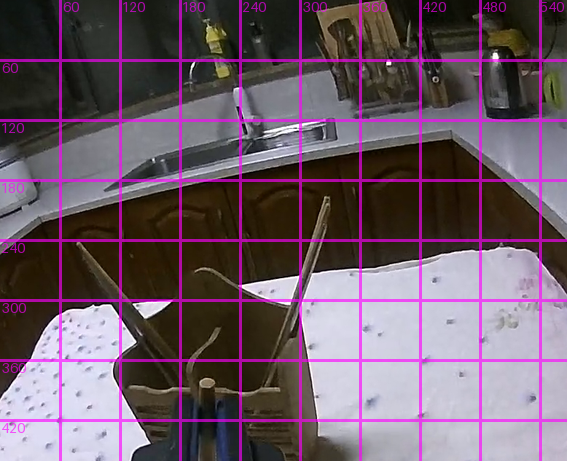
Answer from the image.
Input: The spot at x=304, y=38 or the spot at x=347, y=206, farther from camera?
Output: spot at x=304, y=38
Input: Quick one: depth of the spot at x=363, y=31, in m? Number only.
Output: 1.49
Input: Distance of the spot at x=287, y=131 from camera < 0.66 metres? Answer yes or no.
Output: No
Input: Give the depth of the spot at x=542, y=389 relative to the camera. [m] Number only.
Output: 0.37
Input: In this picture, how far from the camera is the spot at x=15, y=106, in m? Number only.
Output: 1.89
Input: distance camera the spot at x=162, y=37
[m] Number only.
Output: 1.78
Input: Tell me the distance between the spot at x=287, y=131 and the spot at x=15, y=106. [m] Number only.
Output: 1.39
